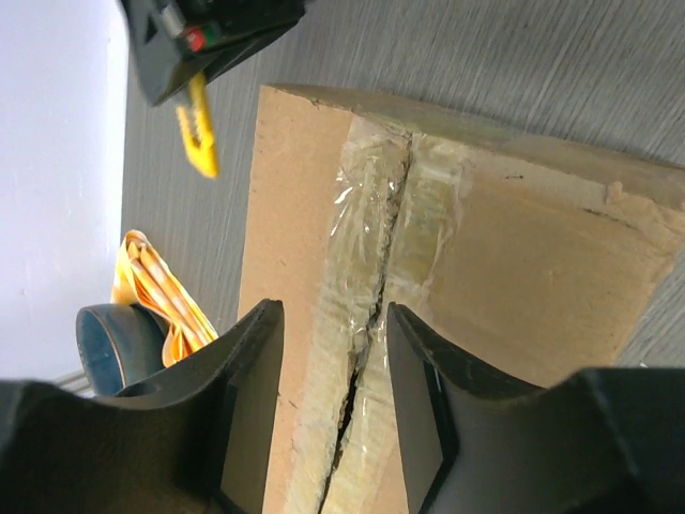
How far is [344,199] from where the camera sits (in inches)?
6.47

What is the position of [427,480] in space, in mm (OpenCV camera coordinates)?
(17, 45, 84)

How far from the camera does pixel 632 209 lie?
10.5cm

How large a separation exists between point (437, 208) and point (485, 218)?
1.7cm

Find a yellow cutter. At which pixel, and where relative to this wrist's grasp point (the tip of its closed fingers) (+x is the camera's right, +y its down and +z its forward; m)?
(200,139), offset (-0.077, -0.085, 0.085)

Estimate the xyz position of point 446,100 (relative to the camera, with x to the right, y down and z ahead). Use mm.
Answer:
(58, -90, 236)

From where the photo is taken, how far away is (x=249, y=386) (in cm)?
9.4

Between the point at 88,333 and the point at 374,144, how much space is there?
1.691ft

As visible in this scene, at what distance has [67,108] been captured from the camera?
1.521 feet

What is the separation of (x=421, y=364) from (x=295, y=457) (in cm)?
16.7

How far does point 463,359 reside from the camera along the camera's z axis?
9.3 cm

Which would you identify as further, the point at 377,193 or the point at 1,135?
the point at 1,135

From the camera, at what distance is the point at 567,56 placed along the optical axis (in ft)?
0.64

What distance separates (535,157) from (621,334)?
0.06m

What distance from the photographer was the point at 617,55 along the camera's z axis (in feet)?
0.60

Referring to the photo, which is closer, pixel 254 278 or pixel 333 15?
pixel 254 278

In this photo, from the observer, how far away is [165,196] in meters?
0.47

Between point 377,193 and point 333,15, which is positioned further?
point 333,15
